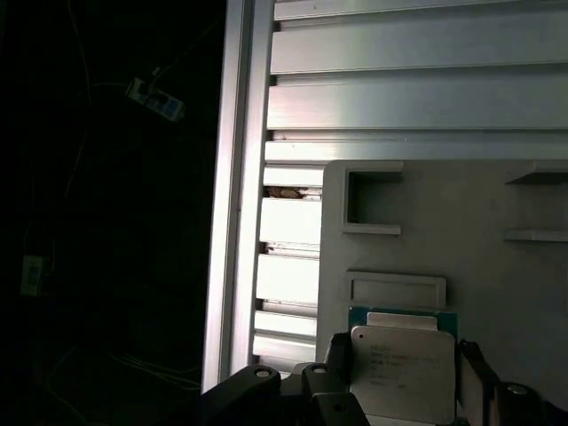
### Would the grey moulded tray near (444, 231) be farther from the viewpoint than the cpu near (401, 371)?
Yes.

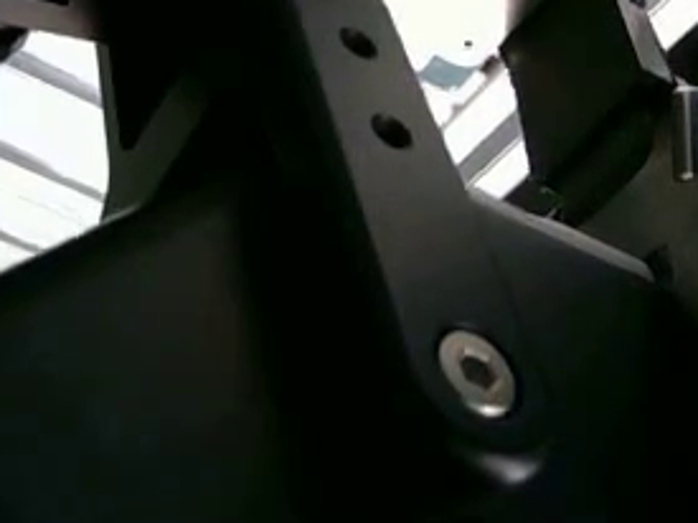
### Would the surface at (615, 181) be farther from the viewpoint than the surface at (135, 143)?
Yes.

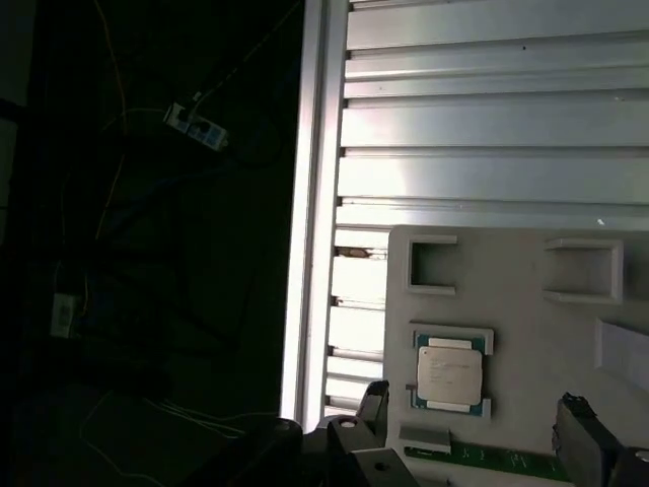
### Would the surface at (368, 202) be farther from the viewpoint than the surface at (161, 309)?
No.

